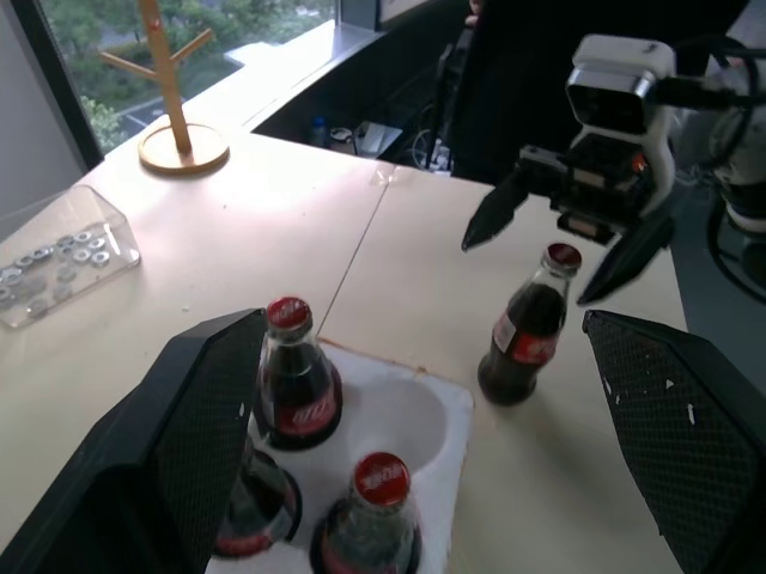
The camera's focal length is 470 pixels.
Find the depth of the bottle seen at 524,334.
37.8 centimetres
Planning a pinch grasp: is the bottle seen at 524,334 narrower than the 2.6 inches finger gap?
yes
